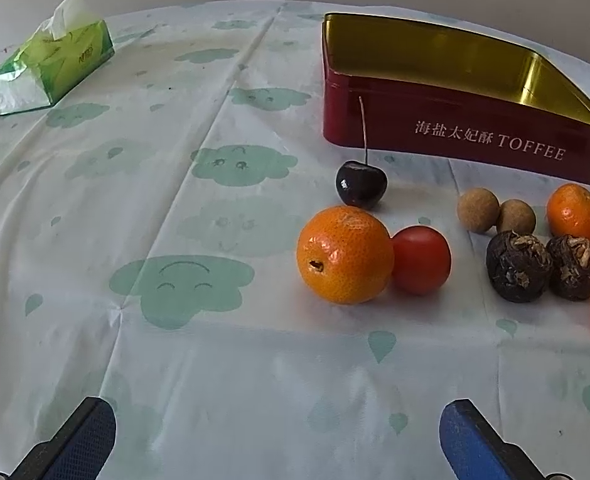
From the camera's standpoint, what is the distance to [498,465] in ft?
0.222

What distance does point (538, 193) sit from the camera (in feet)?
0.755

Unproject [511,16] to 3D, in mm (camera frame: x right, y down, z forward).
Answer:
(429, -459, 587)

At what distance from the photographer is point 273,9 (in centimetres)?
51.8

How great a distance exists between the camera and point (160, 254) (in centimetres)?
19.0

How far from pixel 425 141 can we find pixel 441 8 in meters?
0.576

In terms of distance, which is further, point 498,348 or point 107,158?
point 107,158

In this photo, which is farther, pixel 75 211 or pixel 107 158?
pixel 107 158

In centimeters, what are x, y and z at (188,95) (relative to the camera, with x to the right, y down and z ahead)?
(-9.1, -12.8, 31.3)

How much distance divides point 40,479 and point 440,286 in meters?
0.176

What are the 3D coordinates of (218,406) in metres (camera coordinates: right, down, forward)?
(-0.029, 0.064, 0.137)

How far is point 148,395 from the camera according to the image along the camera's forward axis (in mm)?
139

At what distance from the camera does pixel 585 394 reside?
0.135 m

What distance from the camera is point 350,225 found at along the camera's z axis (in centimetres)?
15.3

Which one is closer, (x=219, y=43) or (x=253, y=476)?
(x=253, y=476)

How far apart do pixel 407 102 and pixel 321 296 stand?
140 millimetres

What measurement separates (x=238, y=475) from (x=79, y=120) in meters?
0.316

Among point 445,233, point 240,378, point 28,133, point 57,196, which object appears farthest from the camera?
point 28,133

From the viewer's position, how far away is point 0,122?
32.5 centimetres

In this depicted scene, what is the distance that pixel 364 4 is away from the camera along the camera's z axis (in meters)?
0.643

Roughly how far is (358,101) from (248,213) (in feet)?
0.323

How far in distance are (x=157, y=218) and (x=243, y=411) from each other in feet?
0.397

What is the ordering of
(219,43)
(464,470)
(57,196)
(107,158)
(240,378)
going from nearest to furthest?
(464,470), (240,378), (57,196), (107,158), (219,43)
